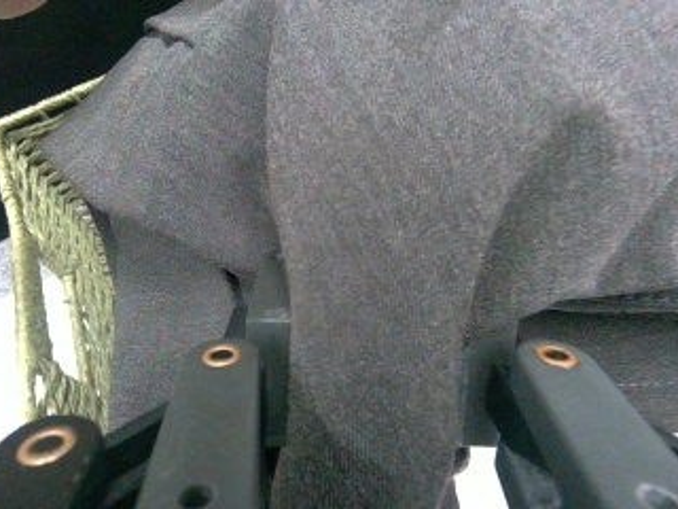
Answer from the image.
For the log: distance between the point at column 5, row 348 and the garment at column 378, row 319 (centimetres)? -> approx 34.4 cm
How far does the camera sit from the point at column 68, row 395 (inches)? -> Approximately 7.9 in.
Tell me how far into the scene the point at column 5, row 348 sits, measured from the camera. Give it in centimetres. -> Depth: 31.5 cm.
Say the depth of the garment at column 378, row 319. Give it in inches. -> Approximately 3.2 in.
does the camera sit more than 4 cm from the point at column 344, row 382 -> Yep
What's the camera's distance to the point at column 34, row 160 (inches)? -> 11.6 in or so.
